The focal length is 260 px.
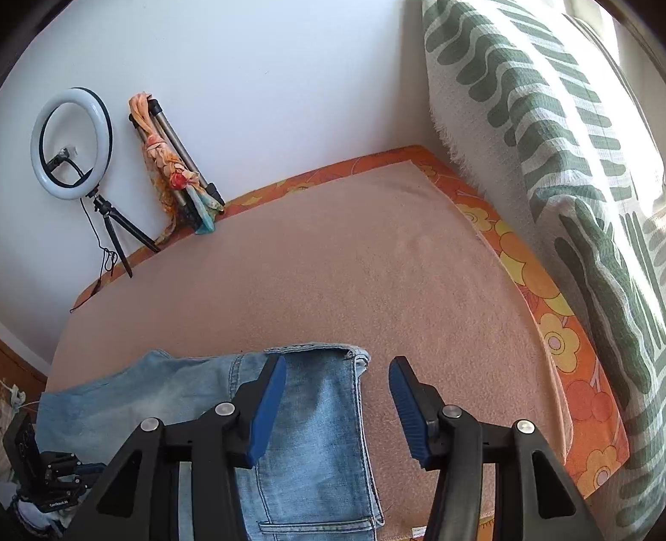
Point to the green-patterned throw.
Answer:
[565, 144]

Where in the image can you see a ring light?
[70,144]

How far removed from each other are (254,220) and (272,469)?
0.39 meters

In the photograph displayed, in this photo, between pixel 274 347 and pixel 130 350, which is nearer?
pixel 274 347

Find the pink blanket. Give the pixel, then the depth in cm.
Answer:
(330, 259), 32.9 cm

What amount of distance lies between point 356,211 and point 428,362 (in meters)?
0.25

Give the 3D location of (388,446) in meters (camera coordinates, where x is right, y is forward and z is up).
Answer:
(0.044, 0.171, -0.138)

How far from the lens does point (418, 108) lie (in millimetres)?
455

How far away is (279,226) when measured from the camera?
1.348 ft

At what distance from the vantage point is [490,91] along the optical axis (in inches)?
11.24

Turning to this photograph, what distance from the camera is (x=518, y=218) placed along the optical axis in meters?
0.32

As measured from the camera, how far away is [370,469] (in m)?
0.16

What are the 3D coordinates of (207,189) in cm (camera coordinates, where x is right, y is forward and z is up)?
(-24.8, 46.8, 16.6)

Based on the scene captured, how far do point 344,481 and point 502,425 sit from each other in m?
0.14

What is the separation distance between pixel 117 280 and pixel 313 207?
0.53m

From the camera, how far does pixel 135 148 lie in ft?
1.30

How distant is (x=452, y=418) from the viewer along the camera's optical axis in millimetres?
67

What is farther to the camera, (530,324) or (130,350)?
(130,350)

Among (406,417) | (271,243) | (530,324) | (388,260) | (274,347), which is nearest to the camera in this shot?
(406,417)

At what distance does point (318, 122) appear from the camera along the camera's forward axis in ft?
1.51
